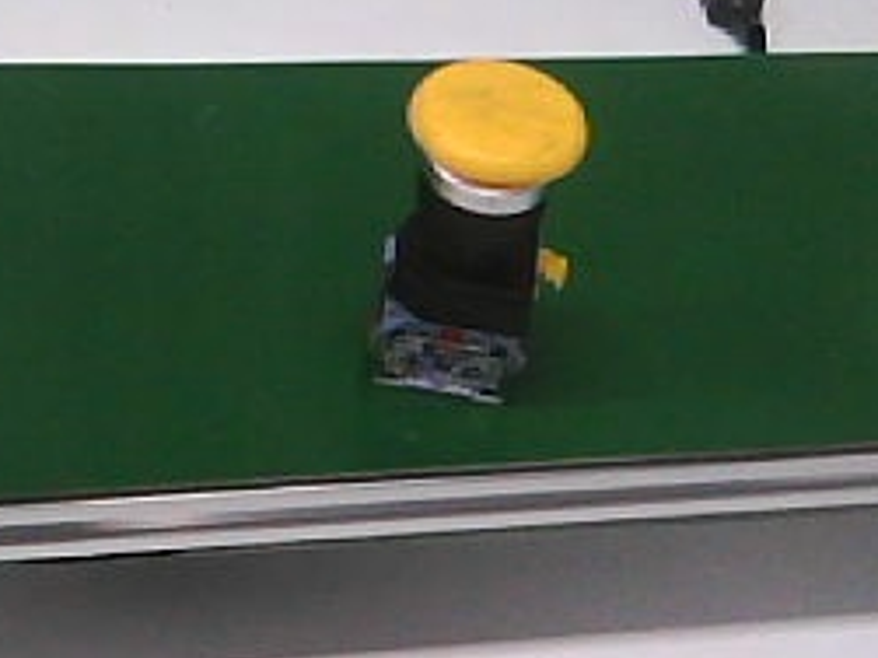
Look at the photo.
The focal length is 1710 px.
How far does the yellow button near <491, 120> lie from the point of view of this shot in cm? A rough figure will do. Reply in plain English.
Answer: The estimated depth of the yellow button near <491, 120> from the camera is 36 cm.
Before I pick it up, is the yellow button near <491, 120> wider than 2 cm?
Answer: yep
